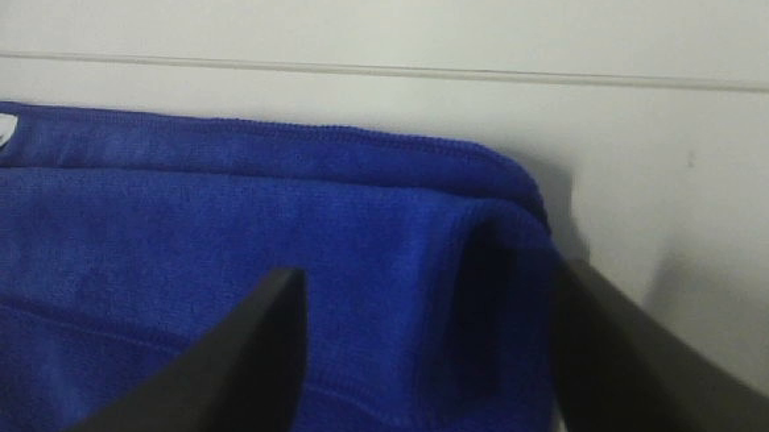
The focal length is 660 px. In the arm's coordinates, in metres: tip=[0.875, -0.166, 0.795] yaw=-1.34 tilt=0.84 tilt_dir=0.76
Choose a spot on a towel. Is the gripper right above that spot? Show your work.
Towel: at (145, 220)
Going straight down, the gripper lands at: (505, 326)
Error right in the picture ≈ -0.112 m
Error up in the picture ≈ 0.035 m
Picture right, in the arm's axes = (cos(yaw), sin(yaw)) = (cos(-1.34), sin(-1.34)) = (0.229, -0.973)
Picture up, in the arm's axes = (-sin(yaw), cos(yaw)) = (0.973, 0.229)
Move = error right · picture right + error up · picture up = -0.112 · (0.229, -0.973) + 0.035 · (0.973, 0.229) = (0.008, 0.117) m
New position = tip + move = (0.875, -0.166) + (0.008, 0.117) = (0.883, -0.049) m
Length of the move = √(0.008² + 0.117²) = 0.117 m
Lined up (within 0.02 m)? 0.117 ≥ 0.02, so no
